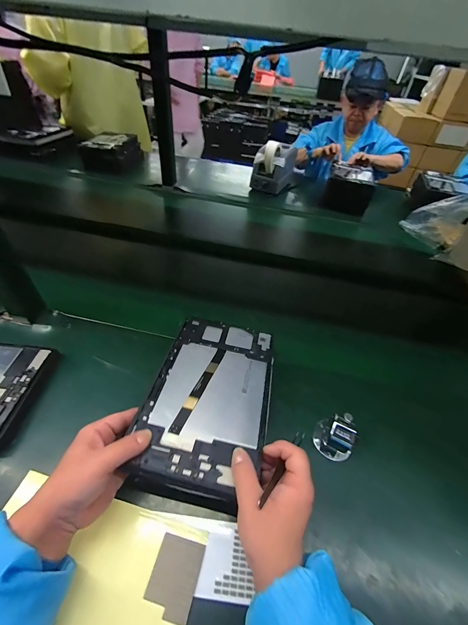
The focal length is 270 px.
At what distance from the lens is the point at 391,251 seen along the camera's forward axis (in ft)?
2.85

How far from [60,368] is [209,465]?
29.3 cm

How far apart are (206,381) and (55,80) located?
133.2 centimetres

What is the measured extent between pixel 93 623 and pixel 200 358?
280 millimetres

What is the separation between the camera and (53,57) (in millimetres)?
955

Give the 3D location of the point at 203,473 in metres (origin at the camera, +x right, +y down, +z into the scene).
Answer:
(-0.032, 0.169, 0.286)

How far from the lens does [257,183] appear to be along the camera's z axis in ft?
3.23

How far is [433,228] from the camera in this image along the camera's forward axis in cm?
73.9

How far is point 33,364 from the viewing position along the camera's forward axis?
0.41m

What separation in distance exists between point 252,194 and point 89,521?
3.313ft

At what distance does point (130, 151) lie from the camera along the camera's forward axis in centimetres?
107.5

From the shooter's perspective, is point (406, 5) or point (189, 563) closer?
point (189, 563)

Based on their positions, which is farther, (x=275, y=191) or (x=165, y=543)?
(x=275, y=191)

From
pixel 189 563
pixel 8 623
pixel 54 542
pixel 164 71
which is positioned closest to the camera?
pixel 8 623

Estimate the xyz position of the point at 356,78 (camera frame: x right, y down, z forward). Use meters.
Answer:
(0.448, -0.856, 0.994)

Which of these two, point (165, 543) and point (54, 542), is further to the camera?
point (165, 543)

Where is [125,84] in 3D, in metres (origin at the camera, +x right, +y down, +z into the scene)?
(-0.480, -1.003, 1.194)

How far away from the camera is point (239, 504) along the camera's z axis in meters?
0.27

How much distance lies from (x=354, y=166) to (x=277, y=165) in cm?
31.8

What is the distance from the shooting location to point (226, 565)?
0.964ft

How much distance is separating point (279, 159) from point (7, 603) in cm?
108.8

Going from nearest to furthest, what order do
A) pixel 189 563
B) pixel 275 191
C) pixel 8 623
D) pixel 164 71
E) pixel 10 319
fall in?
pixel 8 623
pixel 189 563
pixel 10 319
pixel 164 71
pixel 275 191

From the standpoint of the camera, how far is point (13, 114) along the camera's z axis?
108.4cm
